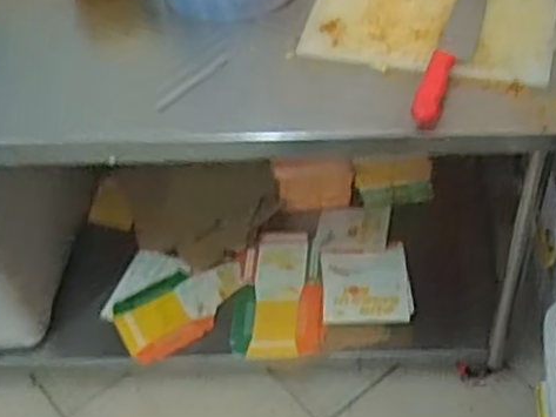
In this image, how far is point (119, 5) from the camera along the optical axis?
1.243 meters

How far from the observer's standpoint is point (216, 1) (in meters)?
1.159

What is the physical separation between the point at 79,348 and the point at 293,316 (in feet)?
1.516

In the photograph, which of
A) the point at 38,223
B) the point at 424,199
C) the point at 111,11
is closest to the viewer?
the point at 111,11

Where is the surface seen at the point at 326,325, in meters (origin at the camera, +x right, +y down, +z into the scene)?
(0.095, 0.229, 1.479)

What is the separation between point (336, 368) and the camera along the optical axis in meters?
1.518

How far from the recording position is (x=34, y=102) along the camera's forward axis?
54.11 inches

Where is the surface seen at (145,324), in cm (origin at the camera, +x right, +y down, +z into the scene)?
(-24.9, 22.5, 150.0)

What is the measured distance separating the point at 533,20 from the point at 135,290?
3.016 feet

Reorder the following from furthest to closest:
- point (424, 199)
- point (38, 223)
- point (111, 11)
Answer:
point (424, 199) → point (38, 223) → point (111, 11)

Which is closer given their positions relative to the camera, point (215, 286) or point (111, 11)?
point (111, 11)

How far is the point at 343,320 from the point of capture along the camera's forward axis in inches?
57.71

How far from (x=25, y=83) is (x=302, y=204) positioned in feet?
1.899

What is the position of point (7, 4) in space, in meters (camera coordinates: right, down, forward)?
(-0.414, -0.315, 1.312)

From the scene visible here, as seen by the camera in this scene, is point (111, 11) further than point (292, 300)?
No

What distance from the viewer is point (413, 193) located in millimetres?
1647

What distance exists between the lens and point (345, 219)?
5.346 ft

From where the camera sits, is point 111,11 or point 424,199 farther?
point 424,199

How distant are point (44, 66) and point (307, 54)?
516mm

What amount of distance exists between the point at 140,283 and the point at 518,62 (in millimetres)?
894

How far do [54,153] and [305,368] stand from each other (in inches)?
23.83

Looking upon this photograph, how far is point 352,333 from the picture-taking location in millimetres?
1471
